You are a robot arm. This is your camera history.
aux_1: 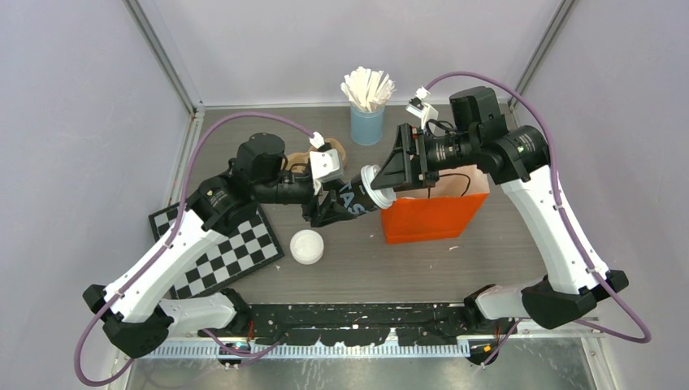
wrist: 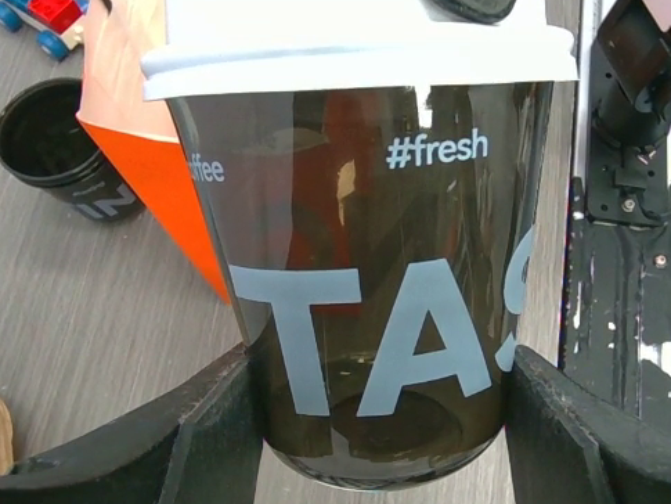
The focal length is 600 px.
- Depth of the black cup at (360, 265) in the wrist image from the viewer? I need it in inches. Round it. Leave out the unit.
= 4
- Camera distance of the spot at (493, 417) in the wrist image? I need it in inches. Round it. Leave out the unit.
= 5
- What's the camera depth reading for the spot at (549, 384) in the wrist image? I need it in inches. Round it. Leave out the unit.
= 4
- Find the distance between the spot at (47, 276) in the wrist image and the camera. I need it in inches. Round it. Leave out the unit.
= 21
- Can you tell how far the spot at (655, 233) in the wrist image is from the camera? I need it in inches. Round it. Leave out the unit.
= 19
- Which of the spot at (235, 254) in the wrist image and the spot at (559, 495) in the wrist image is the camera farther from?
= spot at (235, 254) in the wrist image
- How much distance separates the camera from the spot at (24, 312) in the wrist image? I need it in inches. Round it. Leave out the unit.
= 21
